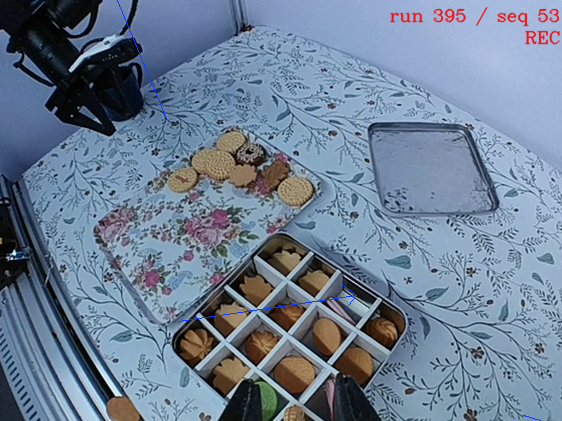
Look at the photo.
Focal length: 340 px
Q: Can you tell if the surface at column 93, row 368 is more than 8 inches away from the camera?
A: yep
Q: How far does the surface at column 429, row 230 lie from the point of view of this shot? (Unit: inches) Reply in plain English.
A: From where the picture was taken, the surface at column 429, row 230 is about 16.9 inches away.
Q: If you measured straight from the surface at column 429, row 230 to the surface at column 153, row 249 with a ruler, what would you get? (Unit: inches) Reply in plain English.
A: The surface at column 429, row 230 and the surface at column 153, row 249 sit about 14.8 inches from each other.
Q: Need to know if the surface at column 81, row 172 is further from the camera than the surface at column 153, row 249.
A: yep
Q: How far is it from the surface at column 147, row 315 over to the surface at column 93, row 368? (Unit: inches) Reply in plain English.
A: Measured in 3D, the distance from the surface at column 147, row 315 to the surface at column 93, row 368 is 4.3 inches.
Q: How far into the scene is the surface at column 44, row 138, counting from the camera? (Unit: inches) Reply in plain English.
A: The distance between the lens and the surface at column 44, row 138 is 25.4 inches.
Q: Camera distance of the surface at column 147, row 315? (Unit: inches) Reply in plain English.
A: The distance from the camera to the surface at column 147, row 315 is 15.1 inches.
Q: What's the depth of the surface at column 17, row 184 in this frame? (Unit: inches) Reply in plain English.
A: Relative to the camera, the surface at column 17, row 184 sits at a depth of 23.4 inches.
